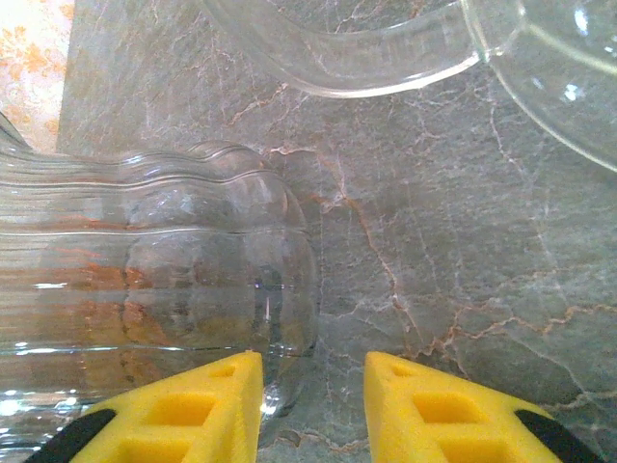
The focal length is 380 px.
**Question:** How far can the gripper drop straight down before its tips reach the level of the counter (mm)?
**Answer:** The tips are 21 mm up.

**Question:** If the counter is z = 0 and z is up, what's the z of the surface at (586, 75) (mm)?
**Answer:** Its height is 0 mm.

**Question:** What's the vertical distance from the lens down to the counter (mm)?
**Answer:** The camera is at 92 mm.

